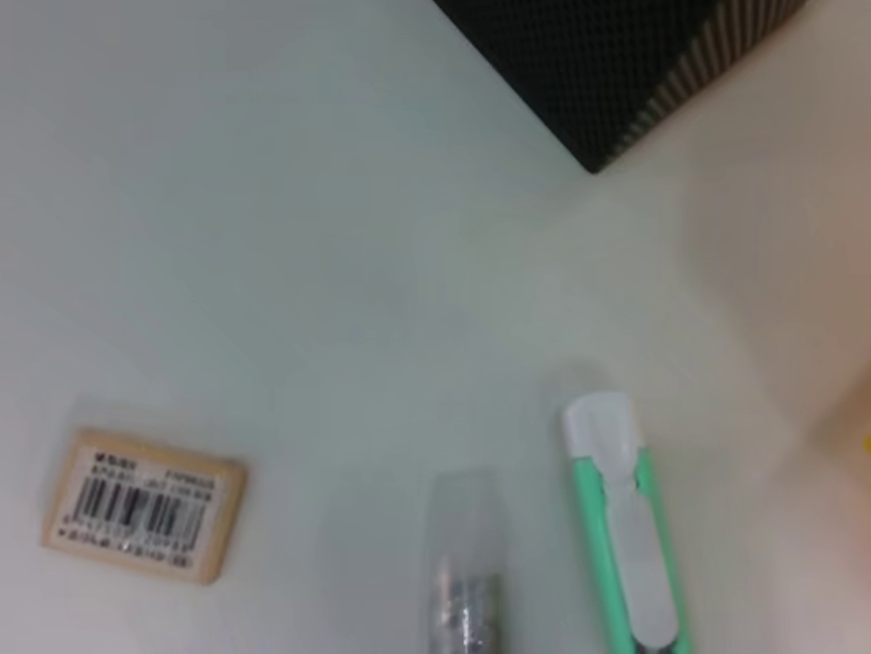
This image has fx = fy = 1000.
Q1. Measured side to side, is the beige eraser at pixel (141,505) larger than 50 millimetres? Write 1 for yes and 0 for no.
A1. 0

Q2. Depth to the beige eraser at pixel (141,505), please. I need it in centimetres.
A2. ~18.5 centimetres.

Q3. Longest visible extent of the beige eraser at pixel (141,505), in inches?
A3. ~1.3 inches.

